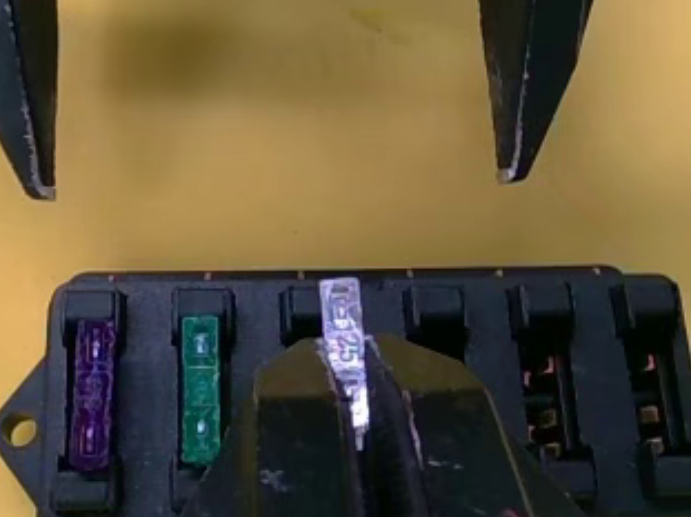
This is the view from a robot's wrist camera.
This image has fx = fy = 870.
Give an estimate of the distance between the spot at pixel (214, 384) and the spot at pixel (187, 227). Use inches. The distance from the spot at pixel (214, 384) to the spot at pixel (187, 227) is 1.8 inches.
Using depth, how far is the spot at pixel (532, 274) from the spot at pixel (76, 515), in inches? The distance separating the spot at pixel (532, 274) and the spot at pixel (76, 515) is roughly 2.9 inches.
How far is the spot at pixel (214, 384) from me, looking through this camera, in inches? The depth of the spot at pixel (214, 384) is 4.6 inches.
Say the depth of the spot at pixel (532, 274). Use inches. The distance from the camera to the spot at pixel (532, 274) comes out to 5.2 inches.
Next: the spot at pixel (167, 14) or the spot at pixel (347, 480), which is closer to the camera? Between the spot at pixel (167, 14) and the spot at pixel (347, 480), the one closer to the camera is the spot at pixel (347, 480).
